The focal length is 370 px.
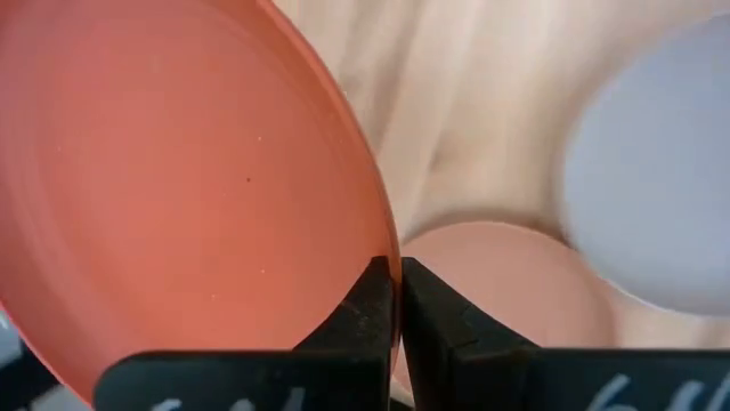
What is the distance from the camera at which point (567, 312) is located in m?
0.295

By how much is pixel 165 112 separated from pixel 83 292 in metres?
0.105

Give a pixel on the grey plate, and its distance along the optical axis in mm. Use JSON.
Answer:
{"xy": [656, 171], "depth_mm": 251}

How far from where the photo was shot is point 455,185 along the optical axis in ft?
0.973

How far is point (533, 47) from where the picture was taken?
254 millimetres

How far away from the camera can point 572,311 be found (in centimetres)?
29.4

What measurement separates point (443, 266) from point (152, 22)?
10.50 inches

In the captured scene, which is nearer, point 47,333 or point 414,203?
point 47,333

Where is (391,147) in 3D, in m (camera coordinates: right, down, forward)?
(0.025, -0.048, 0.305)

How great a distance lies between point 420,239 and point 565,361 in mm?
284

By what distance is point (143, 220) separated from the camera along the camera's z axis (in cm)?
15.6

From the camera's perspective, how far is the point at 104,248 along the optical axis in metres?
0.167

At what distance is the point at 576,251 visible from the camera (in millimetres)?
281

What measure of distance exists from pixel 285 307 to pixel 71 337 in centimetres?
11.5

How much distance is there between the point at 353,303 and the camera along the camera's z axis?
2.93 inches

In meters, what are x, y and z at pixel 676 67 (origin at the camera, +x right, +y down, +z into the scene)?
(0.201, -0.088, 0.232)

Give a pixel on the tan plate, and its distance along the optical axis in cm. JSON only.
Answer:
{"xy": [501, 298], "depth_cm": 30.9}

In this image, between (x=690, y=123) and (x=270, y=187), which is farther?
(x=690, y=123)

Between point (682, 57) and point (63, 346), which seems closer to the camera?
point (63, 346)
